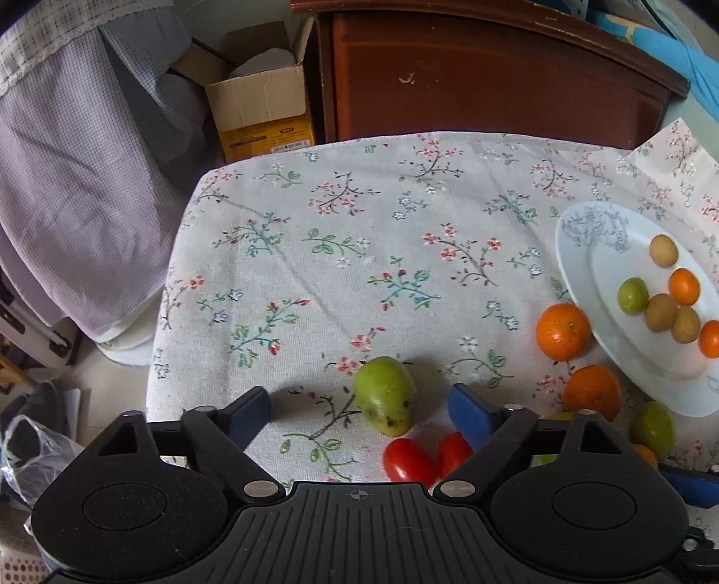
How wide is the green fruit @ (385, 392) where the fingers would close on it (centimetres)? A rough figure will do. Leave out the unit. 3
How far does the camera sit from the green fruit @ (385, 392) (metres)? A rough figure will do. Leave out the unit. 0.14
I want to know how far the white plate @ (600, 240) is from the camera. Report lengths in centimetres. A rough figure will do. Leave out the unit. 22
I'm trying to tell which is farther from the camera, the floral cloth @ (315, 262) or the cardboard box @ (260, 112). cardboard box
